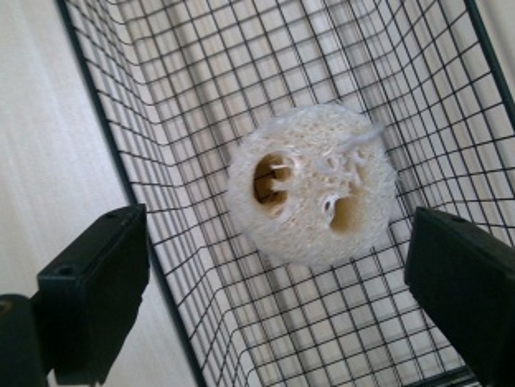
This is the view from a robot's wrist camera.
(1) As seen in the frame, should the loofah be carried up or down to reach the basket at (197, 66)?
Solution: up
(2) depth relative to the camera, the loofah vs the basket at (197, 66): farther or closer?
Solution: closer
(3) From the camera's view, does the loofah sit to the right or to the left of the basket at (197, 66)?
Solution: right
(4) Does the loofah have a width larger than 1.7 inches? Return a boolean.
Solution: true
